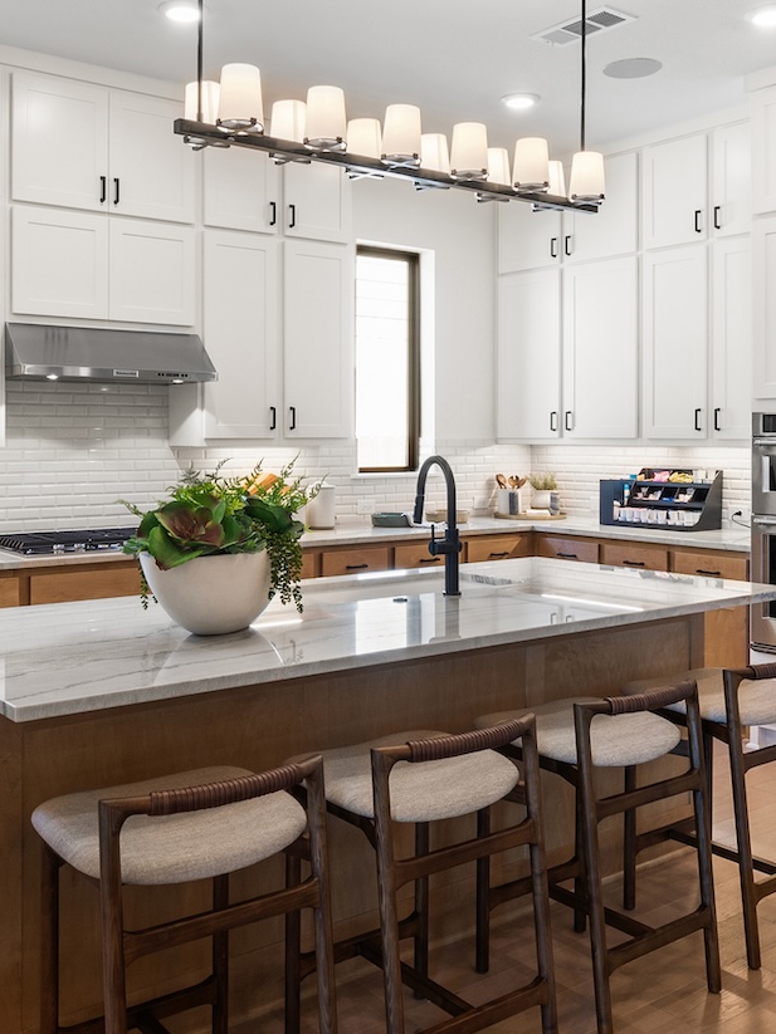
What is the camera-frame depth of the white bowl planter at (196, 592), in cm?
264.3
